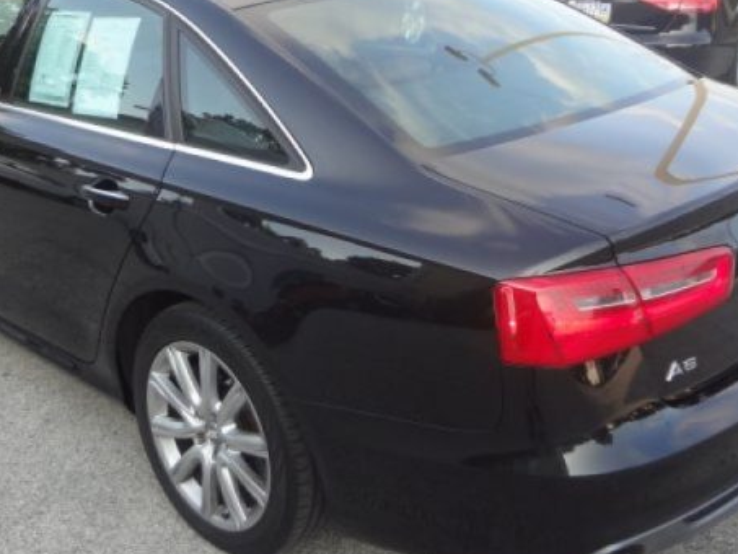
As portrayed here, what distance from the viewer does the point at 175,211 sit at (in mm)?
2812

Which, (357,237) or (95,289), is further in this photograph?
(95,289)

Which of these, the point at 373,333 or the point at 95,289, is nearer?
the point at 373,333

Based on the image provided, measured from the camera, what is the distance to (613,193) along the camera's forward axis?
2.44 meters

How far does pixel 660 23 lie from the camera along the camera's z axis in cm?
748

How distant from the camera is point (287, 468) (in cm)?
267

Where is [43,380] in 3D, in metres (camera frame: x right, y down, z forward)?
(-1.24, 0.40, 4.04)

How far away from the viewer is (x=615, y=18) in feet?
24.8

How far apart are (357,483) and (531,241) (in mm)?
717

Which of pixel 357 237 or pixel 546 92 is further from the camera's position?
pixel 546 92

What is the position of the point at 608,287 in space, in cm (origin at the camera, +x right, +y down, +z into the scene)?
(48, 2, 222)

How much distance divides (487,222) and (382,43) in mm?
909

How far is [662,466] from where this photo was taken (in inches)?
91.5

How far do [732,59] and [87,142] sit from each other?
19.1 ft

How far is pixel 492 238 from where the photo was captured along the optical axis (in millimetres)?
2294

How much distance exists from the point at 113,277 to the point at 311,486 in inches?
34.0

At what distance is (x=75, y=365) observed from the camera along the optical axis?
339 cm

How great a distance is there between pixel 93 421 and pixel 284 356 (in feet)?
4.72

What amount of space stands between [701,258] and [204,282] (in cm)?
118

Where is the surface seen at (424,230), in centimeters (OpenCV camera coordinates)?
(12, -10, 236)

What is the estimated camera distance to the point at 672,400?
7.80ft
